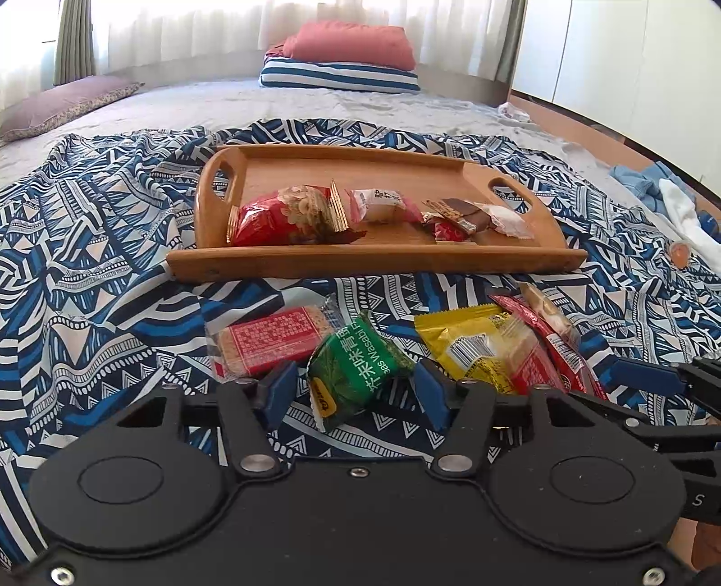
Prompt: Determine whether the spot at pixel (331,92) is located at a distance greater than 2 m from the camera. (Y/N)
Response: N

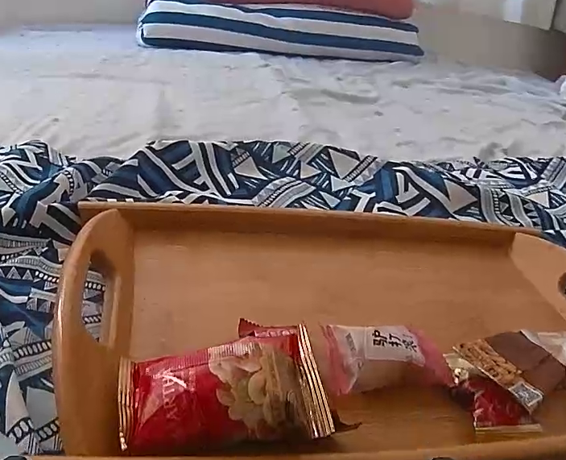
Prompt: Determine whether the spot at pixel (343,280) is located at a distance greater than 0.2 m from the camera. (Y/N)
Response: Y

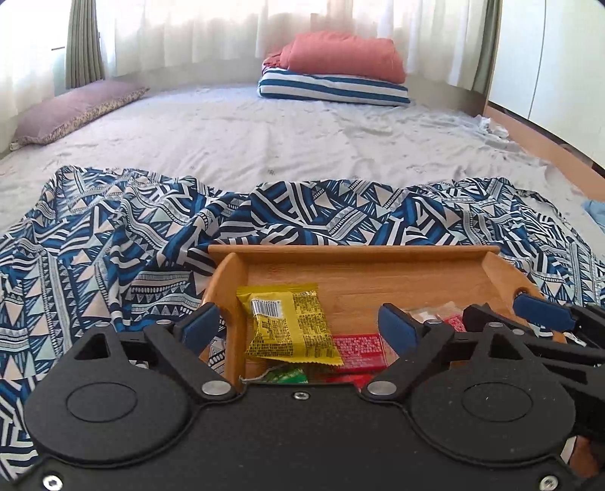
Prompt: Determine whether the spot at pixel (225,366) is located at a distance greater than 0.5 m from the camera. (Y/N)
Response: N

